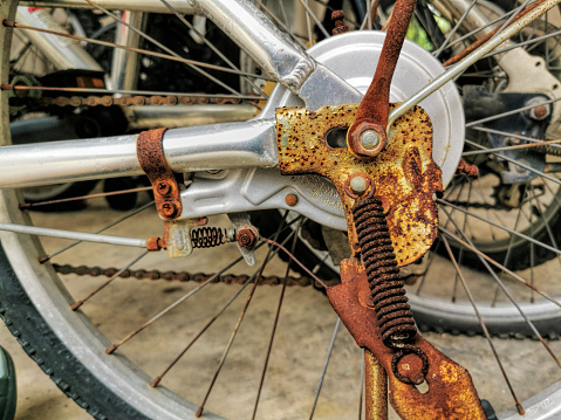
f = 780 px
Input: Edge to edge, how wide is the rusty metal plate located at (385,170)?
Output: 3.3 inches.
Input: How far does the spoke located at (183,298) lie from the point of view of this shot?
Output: 19.7 inches.
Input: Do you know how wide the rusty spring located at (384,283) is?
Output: 0.6 inches.
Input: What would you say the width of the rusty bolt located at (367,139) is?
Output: 0.8 inches.
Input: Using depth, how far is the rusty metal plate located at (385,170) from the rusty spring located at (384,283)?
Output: 2.7 inches.
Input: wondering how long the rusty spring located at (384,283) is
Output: 3.8 inches.
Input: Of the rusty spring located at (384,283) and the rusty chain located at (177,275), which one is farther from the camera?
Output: The rusty chain.
